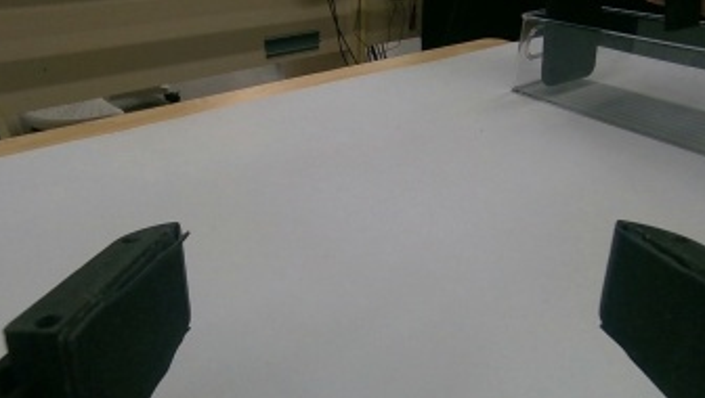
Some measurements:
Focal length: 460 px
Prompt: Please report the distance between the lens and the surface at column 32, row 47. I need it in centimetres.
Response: 116.8

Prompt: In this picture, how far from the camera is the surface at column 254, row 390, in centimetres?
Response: 17.6

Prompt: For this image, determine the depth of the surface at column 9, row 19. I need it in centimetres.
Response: 111.7

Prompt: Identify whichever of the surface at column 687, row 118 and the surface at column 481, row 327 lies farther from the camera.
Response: surface at column 687, row 118

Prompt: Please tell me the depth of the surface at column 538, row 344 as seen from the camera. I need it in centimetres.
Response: 19.6

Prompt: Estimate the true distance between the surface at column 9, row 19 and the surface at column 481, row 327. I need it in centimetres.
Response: 137.9

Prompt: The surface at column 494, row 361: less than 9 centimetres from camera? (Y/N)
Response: N

